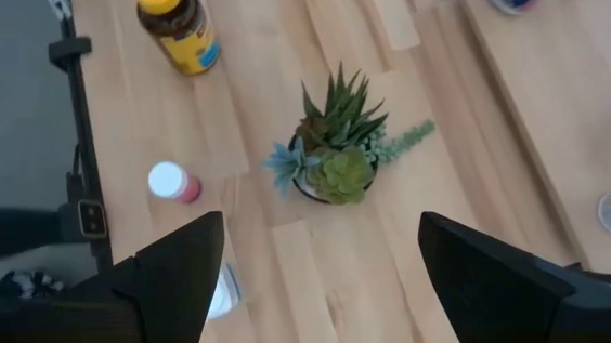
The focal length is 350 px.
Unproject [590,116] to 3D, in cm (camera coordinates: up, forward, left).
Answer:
(6.5, 41.7, -33.3)

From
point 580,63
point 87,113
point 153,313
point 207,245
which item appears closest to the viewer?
point 153,313

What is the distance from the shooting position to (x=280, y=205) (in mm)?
447

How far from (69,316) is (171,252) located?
0.03 m

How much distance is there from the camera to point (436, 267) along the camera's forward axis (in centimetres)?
9.9

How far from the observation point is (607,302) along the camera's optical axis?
5.8 centimetres

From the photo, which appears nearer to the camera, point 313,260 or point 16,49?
point 313,260

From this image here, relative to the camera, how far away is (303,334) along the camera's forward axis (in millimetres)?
416

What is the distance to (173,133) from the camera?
46.8 cm

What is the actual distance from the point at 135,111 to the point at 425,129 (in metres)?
0.39

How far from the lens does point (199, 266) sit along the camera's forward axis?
0.09 meters

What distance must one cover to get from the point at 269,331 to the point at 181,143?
26.3 cm

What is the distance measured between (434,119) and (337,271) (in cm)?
23.3

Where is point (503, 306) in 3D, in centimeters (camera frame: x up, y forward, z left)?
(-2.8, 7.3, -4.0)

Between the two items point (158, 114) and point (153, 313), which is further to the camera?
point (158, 114)

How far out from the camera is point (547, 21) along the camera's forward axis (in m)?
0.44

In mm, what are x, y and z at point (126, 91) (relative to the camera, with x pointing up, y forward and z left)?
(113, 482, 252)

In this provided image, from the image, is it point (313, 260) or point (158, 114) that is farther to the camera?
point (158, 114)

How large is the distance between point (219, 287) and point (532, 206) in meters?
0.39

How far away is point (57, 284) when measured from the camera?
431 millimetres

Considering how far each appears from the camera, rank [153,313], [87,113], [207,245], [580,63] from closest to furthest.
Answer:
[153,313] < [207,245] < [580,63] < [87,113]

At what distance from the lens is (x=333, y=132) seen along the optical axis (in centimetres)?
36.7

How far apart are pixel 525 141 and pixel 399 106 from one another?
15.4cm
